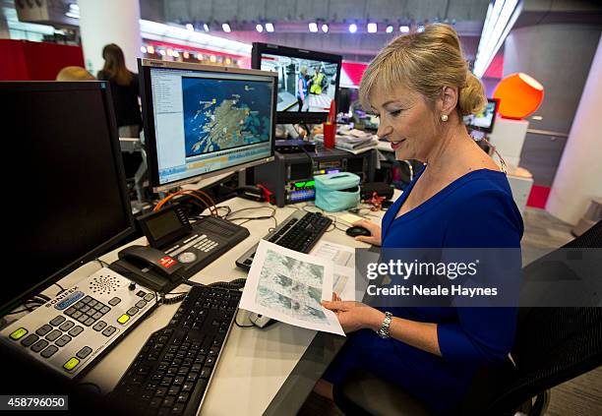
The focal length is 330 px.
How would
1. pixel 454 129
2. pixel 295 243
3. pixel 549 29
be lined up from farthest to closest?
pixel 549 29 > pixel 295 243 > pixel 454 129

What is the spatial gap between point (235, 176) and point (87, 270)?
976mm

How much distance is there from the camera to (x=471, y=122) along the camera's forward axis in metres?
4.17

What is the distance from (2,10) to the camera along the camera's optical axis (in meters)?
6.50

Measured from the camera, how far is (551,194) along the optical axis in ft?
14.0

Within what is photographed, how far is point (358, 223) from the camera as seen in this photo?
1.35m

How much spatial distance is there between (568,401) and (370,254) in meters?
1.39

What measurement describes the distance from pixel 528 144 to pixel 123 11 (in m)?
5.46

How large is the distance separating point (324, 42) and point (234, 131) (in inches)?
322

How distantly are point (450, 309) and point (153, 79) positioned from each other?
1.00 m

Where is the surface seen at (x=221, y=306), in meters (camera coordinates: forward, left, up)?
(0.81, 0.19, -0.24)

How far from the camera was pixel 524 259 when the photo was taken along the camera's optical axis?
2.90m

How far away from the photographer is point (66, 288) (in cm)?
88

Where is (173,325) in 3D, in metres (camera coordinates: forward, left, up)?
(0.74, 0.28, -0.26)

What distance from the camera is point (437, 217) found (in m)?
0.84

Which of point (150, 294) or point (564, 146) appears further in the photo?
point (564, 146)

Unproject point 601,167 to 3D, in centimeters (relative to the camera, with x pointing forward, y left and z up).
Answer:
(343, -309, 41)

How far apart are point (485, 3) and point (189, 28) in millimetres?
6323

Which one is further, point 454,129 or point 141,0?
point 141,0

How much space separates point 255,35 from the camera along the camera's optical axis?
29.7 ft

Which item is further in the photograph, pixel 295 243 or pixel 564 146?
pixel 564 146

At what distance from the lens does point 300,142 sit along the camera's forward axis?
1.76m

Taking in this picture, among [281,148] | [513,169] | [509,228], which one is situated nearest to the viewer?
[509,228]
